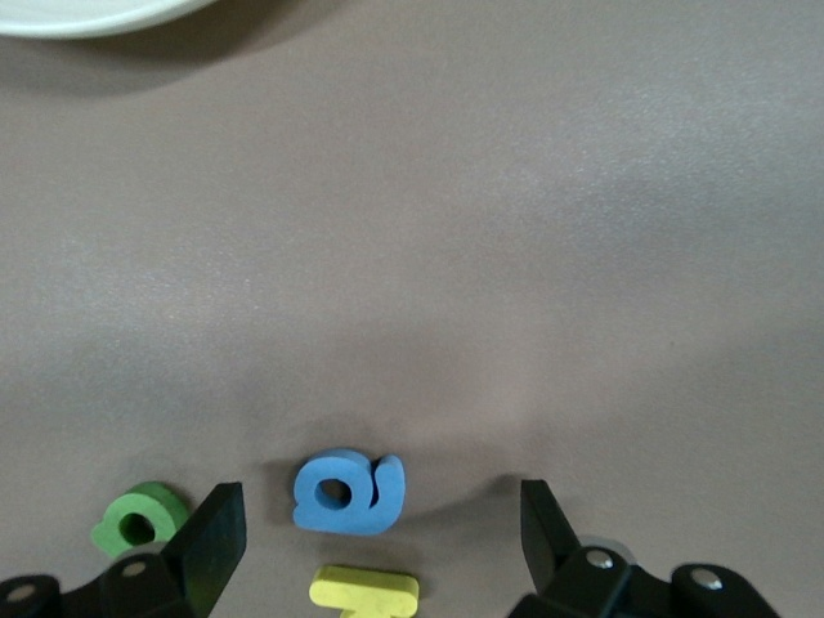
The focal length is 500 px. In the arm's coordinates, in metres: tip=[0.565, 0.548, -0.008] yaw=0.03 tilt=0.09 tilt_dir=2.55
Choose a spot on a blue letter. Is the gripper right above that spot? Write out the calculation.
Blue letter: at (348, 491)
Spot straight below the gripper: (382, 492)
Gap right in the picture ≈ -0.010 m
Gap up in the picture ≈ 0.004 m
Picture right, in the arm's axes = (cos(yaw), sin(yaw)) = (cos(0.03), sin(0.03)) = (1.000, 0.030)
Picture up, in the arm's axes = (-sin(yaw), cos(yaw)) = (-0.030, 1.000)
Move = gap right × picture right + gap up × picture up = -0.010 × (1.000, 0.030) + 0.004 × (-0.030, 1.000) = (-0.010, 0.004) m
Goal = tip + move = (0.565, 0.548) + (-0.010, 0.004) = (0.555, 0.552) m
Distance to move = √((-0.010)² + 0.004²) = 0.011 m
Lined up (within 0.02 m)? 0.011 < 0.02, so yes
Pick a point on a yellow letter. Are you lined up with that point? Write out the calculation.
Yellow letter: at (365, 590)
Spot straight below the gripper: (382, 492)
Gap right in the picture ≈ -0.004 m
Gap up in the picture ≈ -0.024 m
Picture right, in the arm's axes = (cos(yaw), sin(yaw)) = (cos(0.03), sin(0.03)) = (1.000, 0.030)
Picture up, in the arm's axes = (-sin(yaw), cos(yaw)) = (-0.030, 1.000)
Move = gap right × picture right + gap up × picture up = -0.004 × (1.000, 0.030) + (-0.024) × (-0.030, 1.000) = (-0.003, -0.024) m
Goal = tip + move = (0.565, 0.548) + (-0.003, -0.024) = (0.562, 0.524) m
Distance to move = √((-0.003)² + (-0.024)²) = 0.024 m
Lined up (within 0.02 m)? 0.024 ≥ 0.02, so no
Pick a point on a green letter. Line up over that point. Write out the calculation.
Green letter: at (139, 518)
Spot straight below the gripper: (382, 492)
Gap right in the picture ≈ -0.079 m
Gap up in the picture ≈ -0.007 m
Picture right, in the arm's axes = (cos(yaw), sin(yaw)) = (cos(0.03), sin(0.03)) = (1.000, 0.030)
Picture up, in the arm's axes = (-sin(yaw), cos(yaw)) = (-0.030, 1.000)
Move = gap right × picture right + gap up × picture up = -0.079 × (1.000, 0.030) + (-0.007) × (-0.030, 1.000) = (-0.079, -0.009) m
Goal = tip + move = (0.565, 0.548) + (-0.079, -0.009) = (0.486, 0.539) m
Distance to move = √((-0.079)² + (-0.009)²) = 0.080 m
Lined up to begin with (within 0.02 m)? 0.080 ≥ 0.02, so no
